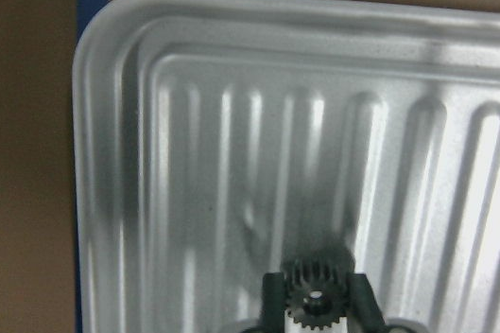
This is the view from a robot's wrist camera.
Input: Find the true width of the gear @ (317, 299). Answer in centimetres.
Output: I'd estimate 1.9 cm.
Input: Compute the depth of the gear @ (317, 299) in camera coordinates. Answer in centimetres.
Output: About 14.2 cm from the camera.
